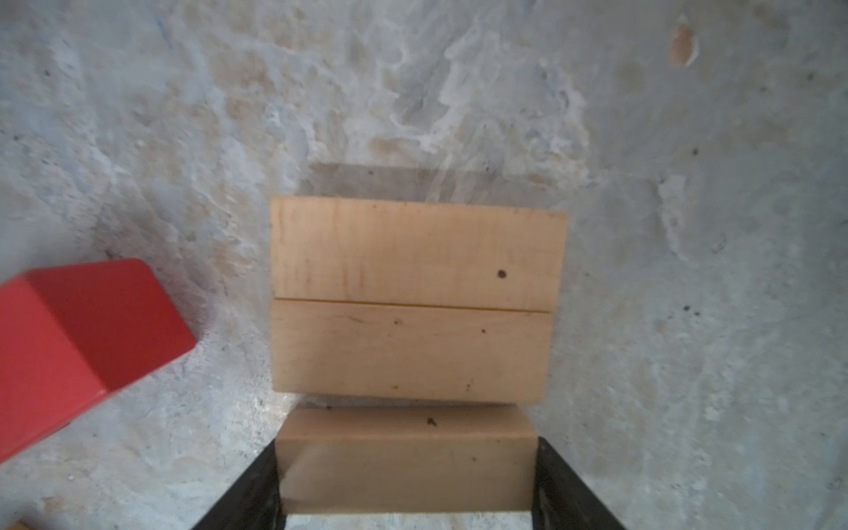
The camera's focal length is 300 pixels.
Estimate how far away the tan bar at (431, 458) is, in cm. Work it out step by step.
Actual span ≈ 7.3 cm
Endpoints: (277, 461), (536, 457)
Apparent span = √((536 - 277)² + (461 - 457)²) = 259 px
Distance from the camera = focal length · actual span / apparent span = 300 · 7.3 / 259 = 8.5 cm
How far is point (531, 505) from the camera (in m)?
0.086
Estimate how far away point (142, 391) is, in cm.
9.7
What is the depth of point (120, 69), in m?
0.082
